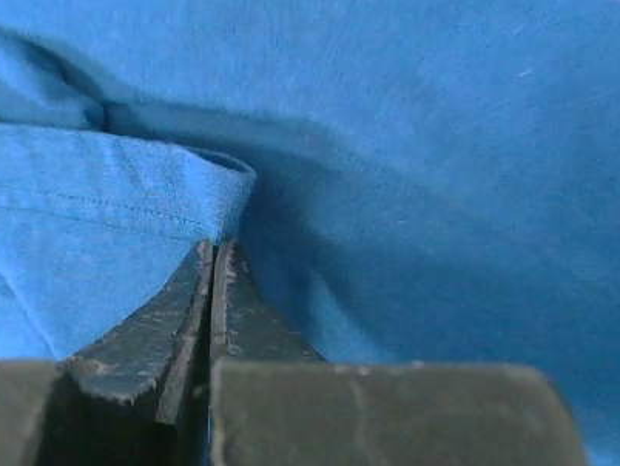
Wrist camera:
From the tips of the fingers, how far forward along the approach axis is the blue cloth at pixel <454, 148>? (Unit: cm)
0.7 cm.
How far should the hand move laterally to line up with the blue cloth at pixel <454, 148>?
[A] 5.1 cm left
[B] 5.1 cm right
[B]
